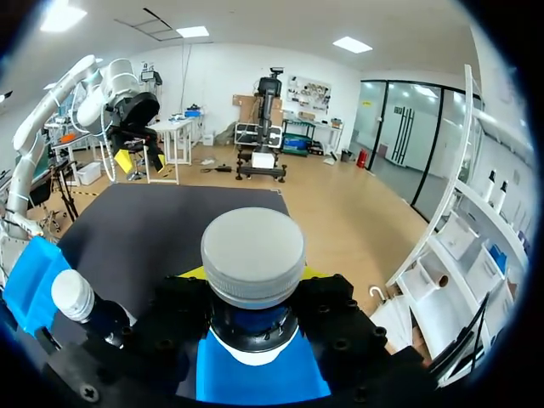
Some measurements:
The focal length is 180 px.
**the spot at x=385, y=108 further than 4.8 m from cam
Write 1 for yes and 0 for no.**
0

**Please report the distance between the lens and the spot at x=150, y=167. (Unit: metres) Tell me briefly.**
Maybe 2.40 m.

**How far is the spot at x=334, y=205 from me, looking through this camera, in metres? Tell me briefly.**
The camera is 2.13 m from the spot at x=334, y=205.

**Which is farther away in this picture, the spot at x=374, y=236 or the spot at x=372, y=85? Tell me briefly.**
The farther one is the spot at x=372, y=85.

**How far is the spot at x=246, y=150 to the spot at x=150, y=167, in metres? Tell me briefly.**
I'd say 1.73 m.

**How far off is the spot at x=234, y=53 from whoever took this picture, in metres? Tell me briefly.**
Its depth is about 2.96 m.

